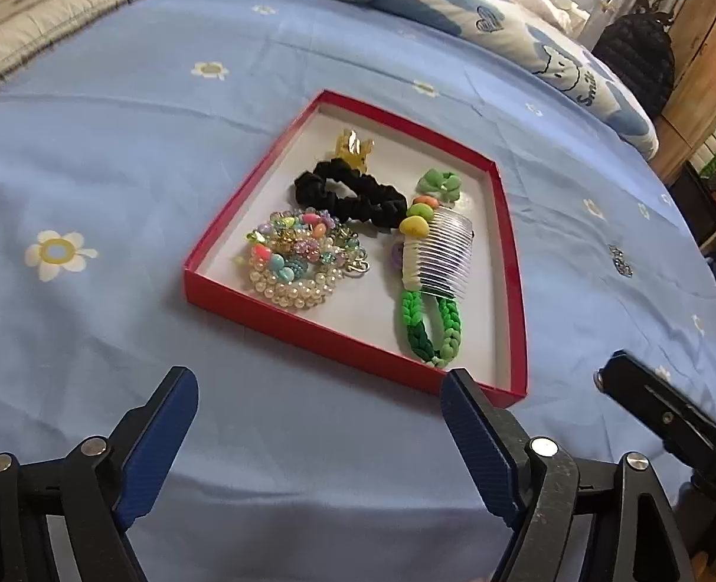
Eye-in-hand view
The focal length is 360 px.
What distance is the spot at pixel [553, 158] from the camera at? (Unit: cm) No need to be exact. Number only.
53

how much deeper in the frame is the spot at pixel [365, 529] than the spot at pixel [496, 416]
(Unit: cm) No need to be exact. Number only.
6

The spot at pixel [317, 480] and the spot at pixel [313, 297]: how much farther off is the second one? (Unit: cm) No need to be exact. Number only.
6

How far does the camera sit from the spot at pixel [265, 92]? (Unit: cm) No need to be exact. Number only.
35

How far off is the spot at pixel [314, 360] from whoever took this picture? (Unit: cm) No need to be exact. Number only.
20

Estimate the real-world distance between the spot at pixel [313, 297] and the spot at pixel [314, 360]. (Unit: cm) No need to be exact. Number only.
4

